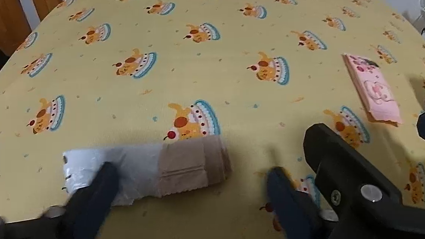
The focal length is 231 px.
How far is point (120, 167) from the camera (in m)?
0.115
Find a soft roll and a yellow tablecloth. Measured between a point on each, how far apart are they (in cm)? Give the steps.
Soft roll: pixel (147, 170), depth ~ 11.6 cm
Yellow tablecloth: pixel (189, 53), depth ~ 20.4 cm
Offset in the image plane ~ 8.3 cm
Depth offset = 20.4 - 11.6 = 8.8 cm
Straight-line distance = sqrt(offset in the image plane**2 + depth offset**2) = sqrt(8.3**2 + 8.8**2) = 12.1 cm
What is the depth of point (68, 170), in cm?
11.0
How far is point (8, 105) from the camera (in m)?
0.167
